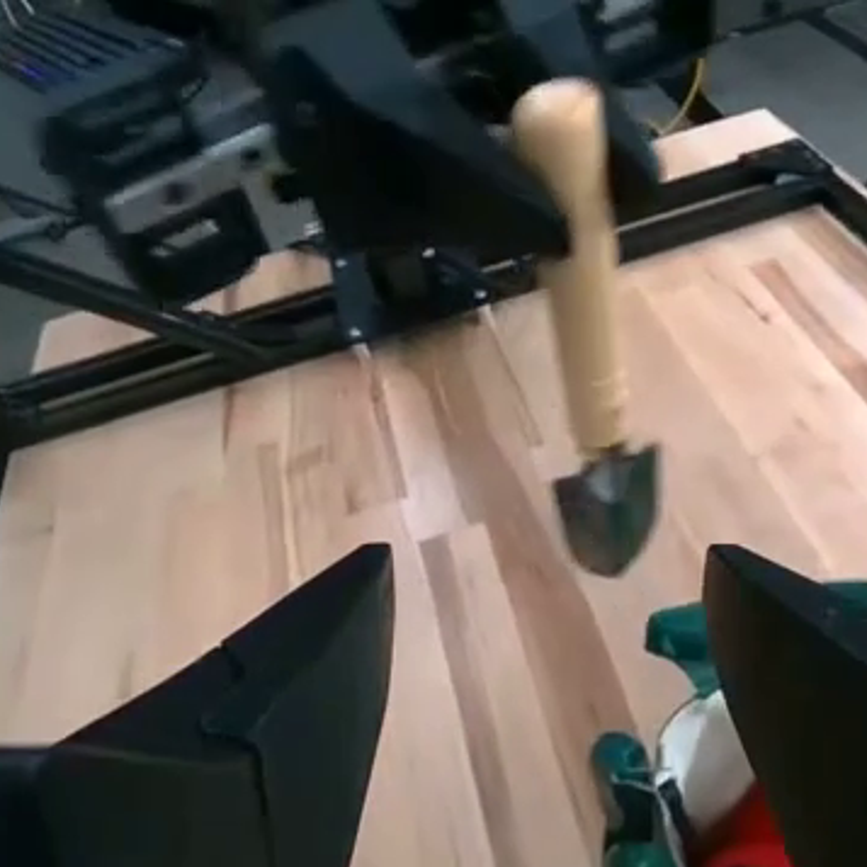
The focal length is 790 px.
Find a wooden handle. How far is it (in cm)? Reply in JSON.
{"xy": [557, 117], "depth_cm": 14.6}
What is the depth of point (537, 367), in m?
0.608
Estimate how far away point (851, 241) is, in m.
0.640
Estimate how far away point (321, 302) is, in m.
0.691
